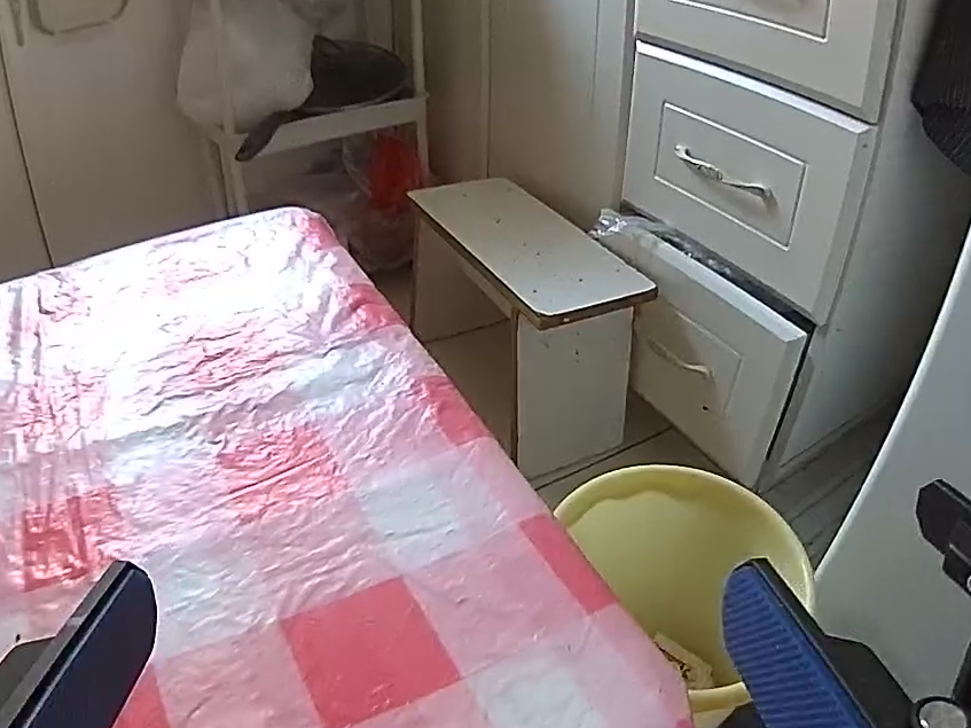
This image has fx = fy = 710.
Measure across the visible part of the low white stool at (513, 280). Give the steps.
Actual span ~ 41.6 cm
Edges: (442, 187), (624, 425)
Span in the image = sqrt((624 - 442)**2 + (425 - 187)**2) = 300 px
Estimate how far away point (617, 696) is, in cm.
22.8
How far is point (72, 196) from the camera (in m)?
1.133
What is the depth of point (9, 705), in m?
0.074
